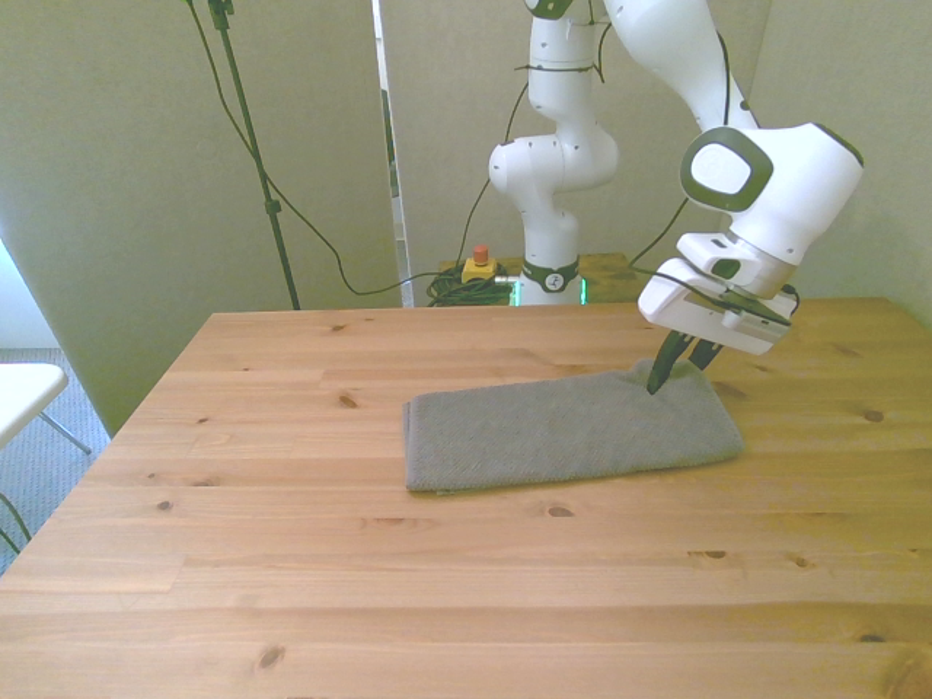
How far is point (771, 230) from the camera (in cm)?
62.0
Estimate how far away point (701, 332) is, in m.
0.70
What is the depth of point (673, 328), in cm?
70.9
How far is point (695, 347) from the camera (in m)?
0.74
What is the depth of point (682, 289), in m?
0.65
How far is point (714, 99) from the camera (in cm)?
75.2
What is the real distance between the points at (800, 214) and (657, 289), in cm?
15.9
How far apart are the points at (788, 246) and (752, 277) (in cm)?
4.7
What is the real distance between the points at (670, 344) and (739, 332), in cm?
8.3
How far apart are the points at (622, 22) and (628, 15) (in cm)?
1.2
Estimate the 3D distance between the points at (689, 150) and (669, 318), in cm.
19.6
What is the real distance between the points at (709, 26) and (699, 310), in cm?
35.2
